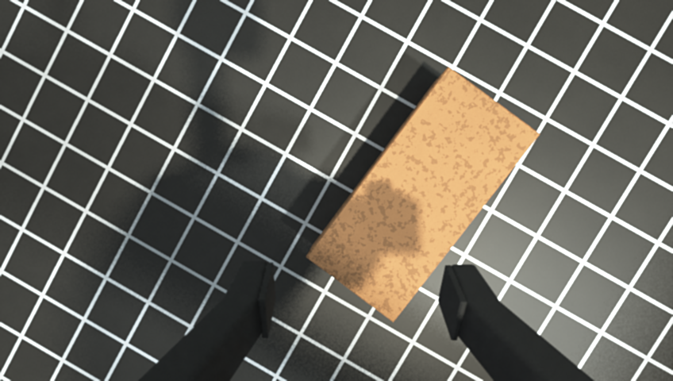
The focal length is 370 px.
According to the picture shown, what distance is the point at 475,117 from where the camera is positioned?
196 mm

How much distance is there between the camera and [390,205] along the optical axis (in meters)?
0.200

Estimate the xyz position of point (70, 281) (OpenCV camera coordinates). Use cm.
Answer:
(-18.1, 6.2, 24.9)

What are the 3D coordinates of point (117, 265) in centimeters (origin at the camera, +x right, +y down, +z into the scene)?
(-14.8, 5.1, 24.7)

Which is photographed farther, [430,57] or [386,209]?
[430,57]

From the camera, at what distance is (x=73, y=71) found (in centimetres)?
24.2

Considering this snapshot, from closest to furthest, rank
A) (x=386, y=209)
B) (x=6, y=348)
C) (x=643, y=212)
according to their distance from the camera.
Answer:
(x=386, y=209) → (x=643, y=212) → (x=6, y=348)

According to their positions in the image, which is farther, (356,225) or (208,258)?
(208,258)

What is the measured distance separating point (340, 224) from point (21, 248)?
0.223 m

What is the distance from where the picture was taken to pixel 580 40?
0.226 m

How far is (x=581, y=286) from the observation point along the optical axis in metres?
0.233

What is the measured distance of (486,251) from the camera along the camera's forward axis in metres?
0.235

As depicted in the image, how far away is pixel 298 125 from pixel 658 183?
0.229 m

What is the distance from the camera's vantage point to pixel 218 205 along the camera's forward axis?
0.242 meters

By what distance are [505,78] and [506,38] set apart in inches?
0.98

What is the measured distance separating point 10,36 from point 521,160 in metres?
0.343

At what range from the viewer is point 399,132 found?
7.81 inches
